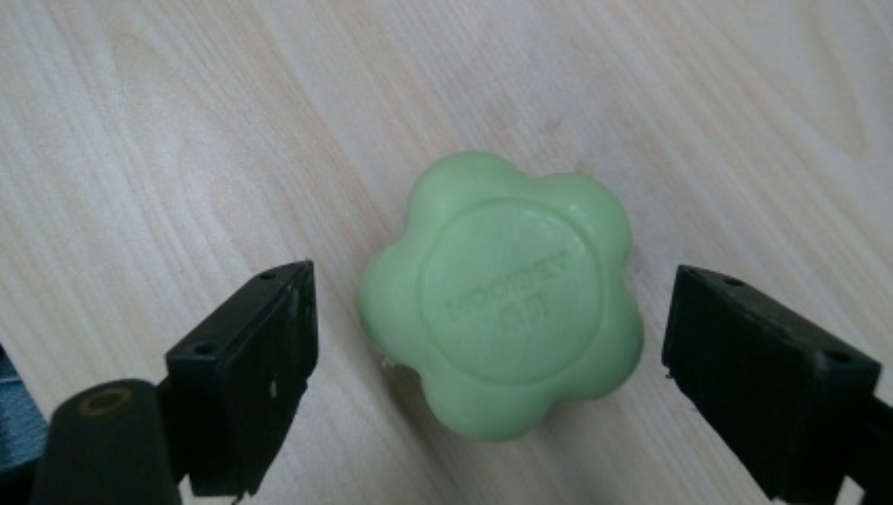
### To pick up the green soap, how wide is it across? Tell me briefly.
Around 6.1 cm across.

